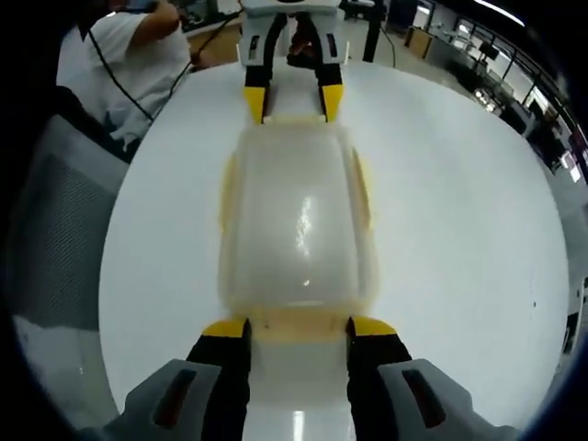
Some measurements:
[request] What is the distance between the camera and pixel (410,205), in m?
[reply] Around 0.154 meters
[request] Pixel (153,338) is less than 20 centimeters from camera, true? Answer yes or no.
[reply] Yes
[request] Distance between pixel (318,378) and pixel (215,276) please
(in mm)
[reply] Around 107 millimeters
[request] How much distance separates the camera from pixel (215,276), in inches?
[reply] Around 5.3 inches
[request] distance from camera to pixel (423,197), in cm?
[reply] Around 15.7 centimeters
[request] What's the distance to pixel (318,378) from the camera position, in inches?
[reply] Around 4.2 inches
